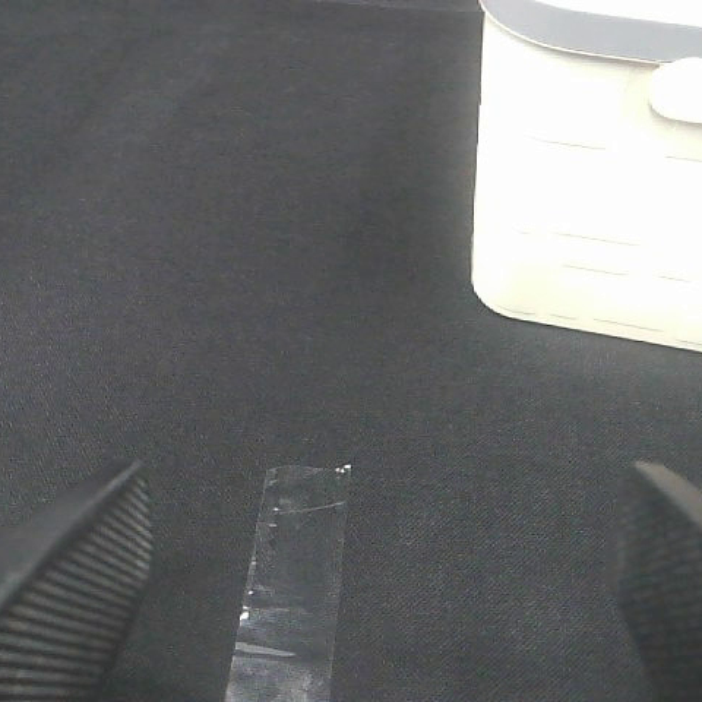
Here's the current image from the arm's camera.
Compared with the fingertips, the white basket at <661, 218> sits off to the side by 14.2 cm right.
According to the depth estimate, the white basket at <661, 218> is 36.1 cm from the camera.
